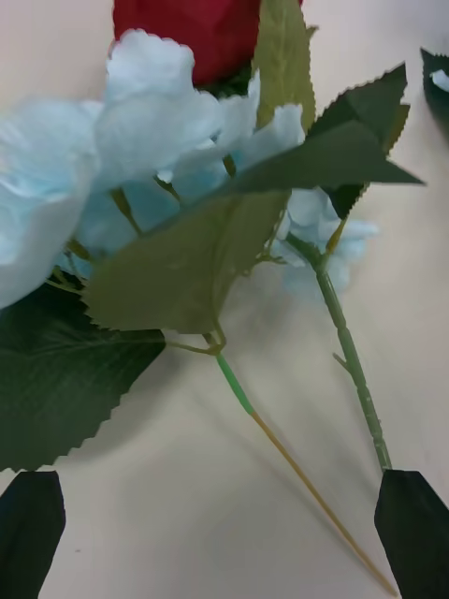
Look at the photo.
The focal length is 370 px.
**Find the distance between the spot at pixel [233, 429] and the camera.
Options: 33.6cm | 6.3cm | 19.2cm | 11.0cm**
19.2cm

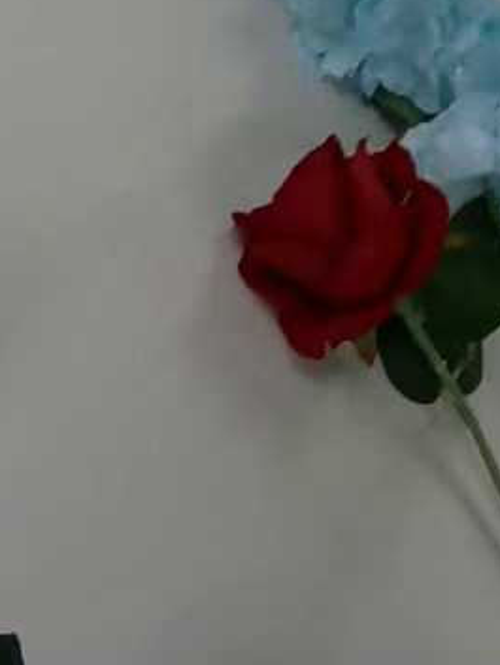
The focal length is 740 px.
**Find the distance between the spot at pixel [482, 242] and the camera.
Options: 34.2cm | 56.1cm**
34.2cm

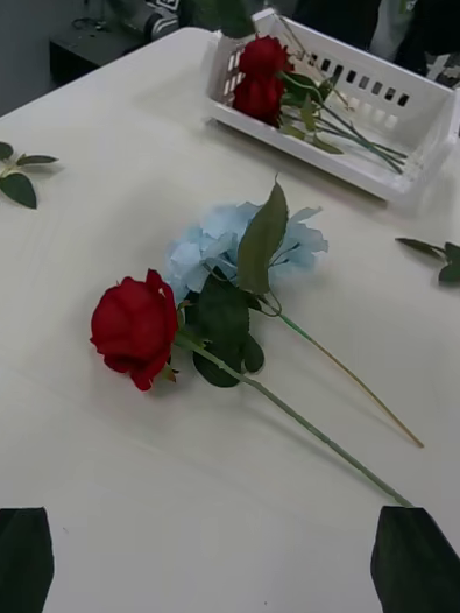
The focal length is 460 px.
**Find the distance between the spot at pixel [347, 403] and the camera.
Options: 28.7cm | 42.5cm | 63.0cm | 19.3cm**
42.5cm

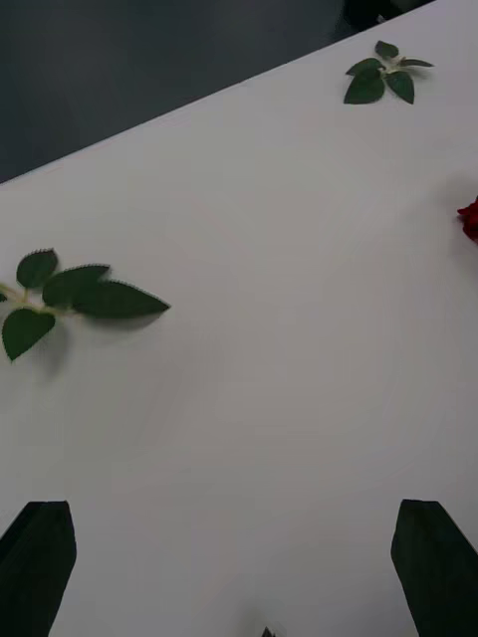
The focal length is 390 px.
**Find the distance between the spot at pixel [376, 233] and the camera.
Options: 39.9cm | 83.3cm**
39.9cm

